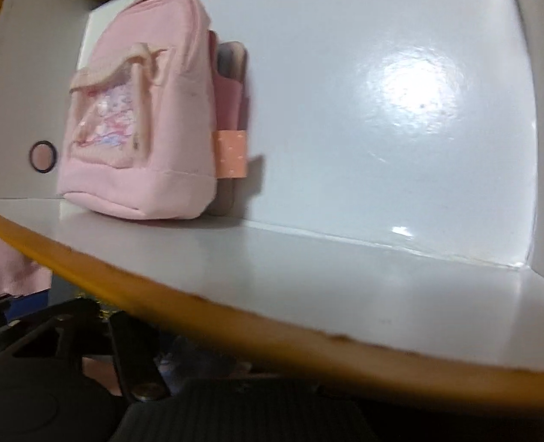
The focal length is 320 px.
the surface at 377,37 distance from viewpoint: 13.3 cm
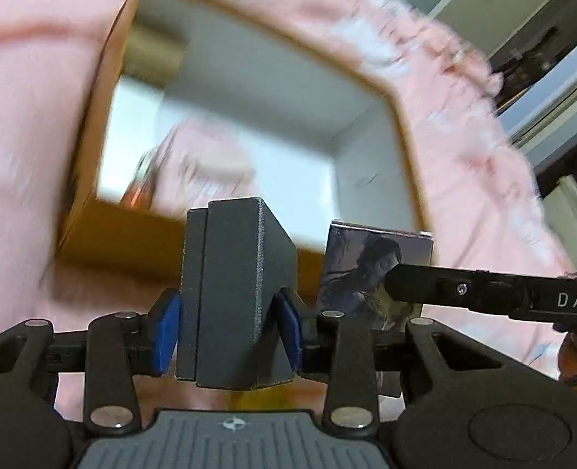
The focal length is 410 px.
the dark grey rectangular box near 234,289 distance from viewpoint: 13.9 cm
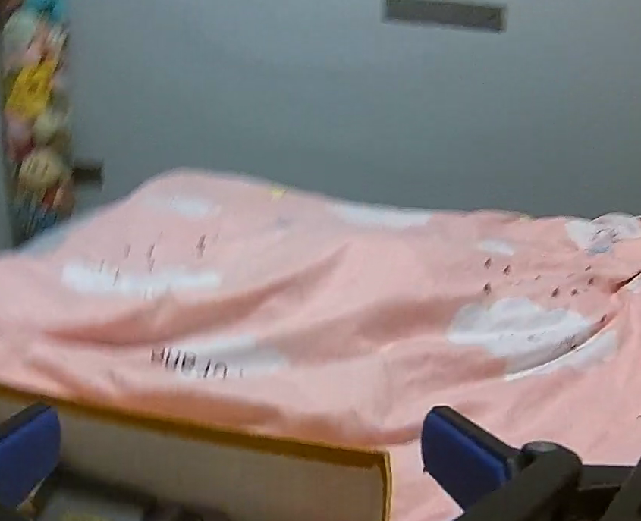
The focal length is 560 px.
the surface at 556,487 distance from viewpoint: 7.7 cm
